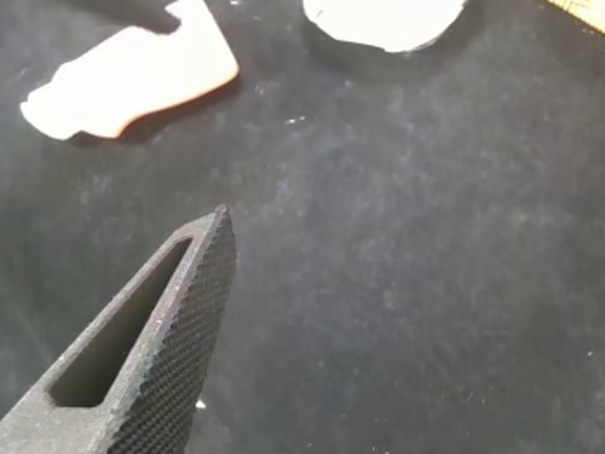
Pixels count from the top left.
Please compute the straight-line distance between point (229,42) and point (460,259). (Unit: centimetres)

Just about 19.6 centimetres.

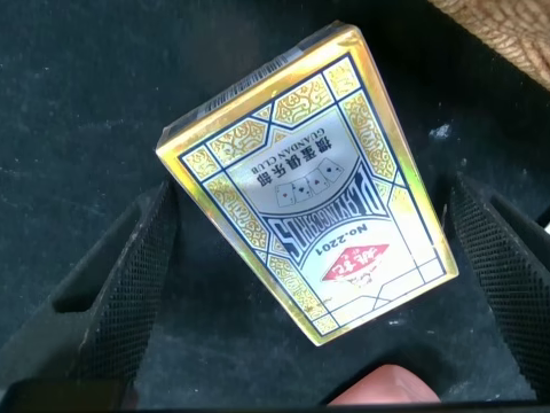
Please compute the straight-line distance between point (248,356) and point (521,168). (Unit: centimetres)

Just about 13.4 centimetres.

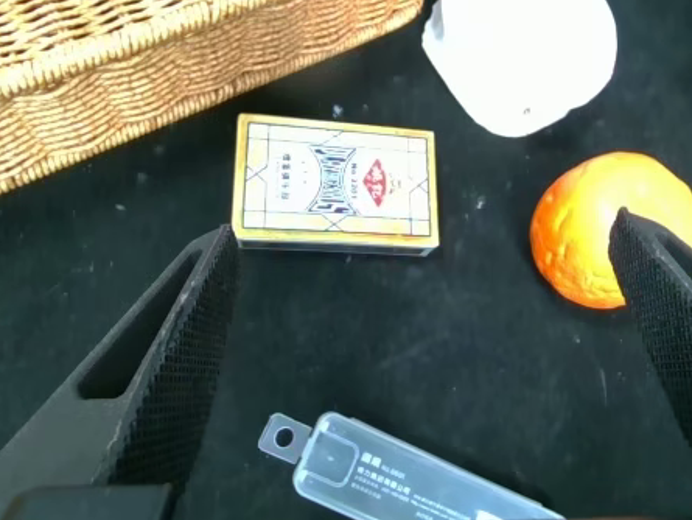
Please compute the straight-line distance between point (75,24) and point (562,472). (Unit: centimetres)

Just about 31.8 centimetres.

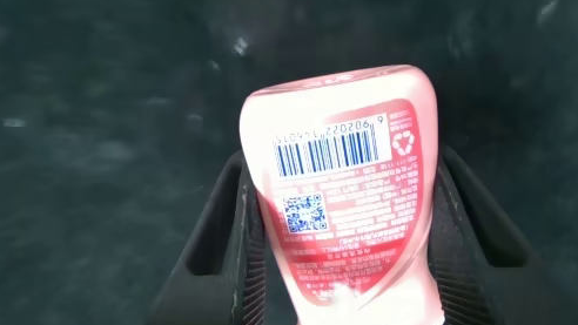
Please compute the straight-line distance between point (504,205) and point (282,20). (Unit: centimetres)

Just about 10.3 centimetres.

